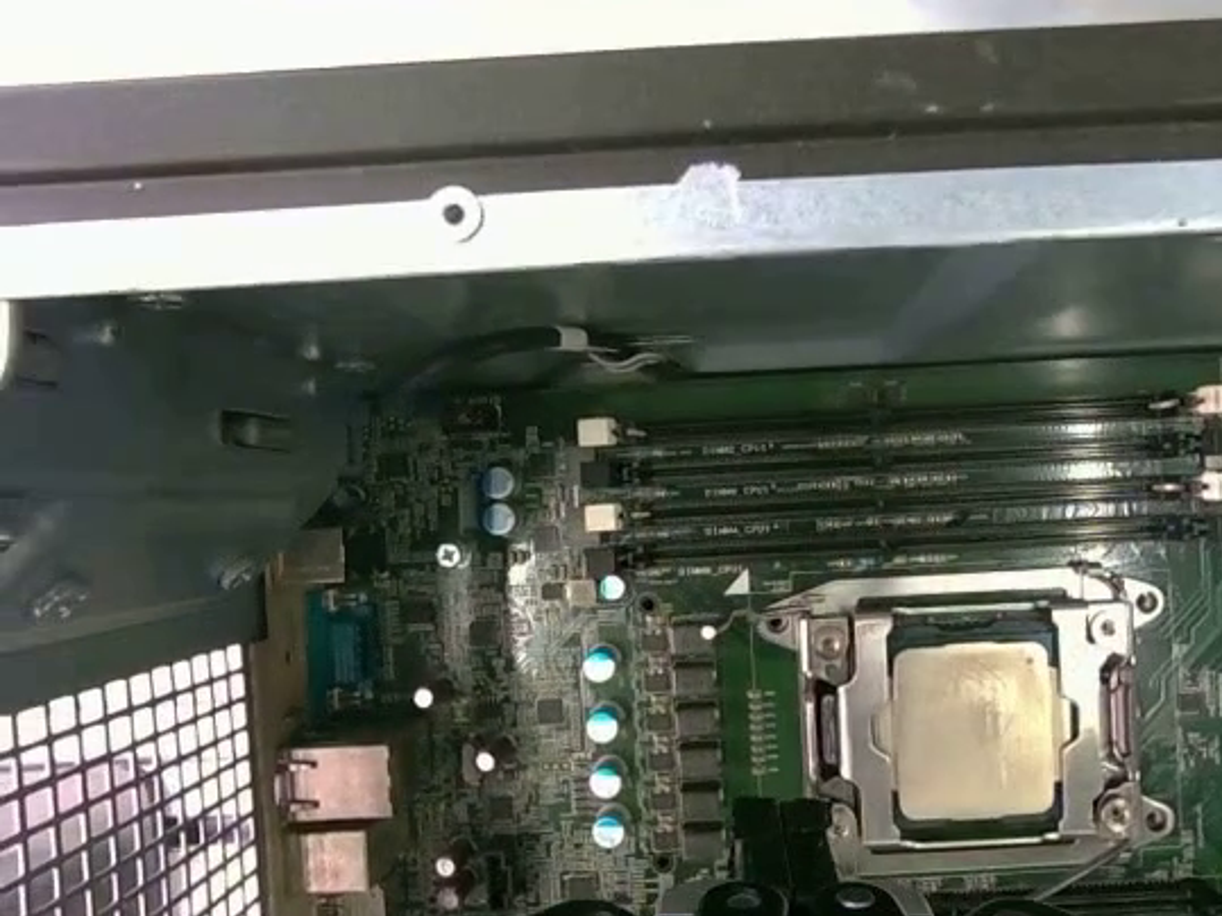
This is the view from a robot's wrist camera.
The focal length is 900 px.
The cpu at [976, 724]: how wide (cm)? 4.0 centimetres.
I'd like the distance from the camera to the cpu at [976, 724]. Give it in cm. 22.0 centimetres.
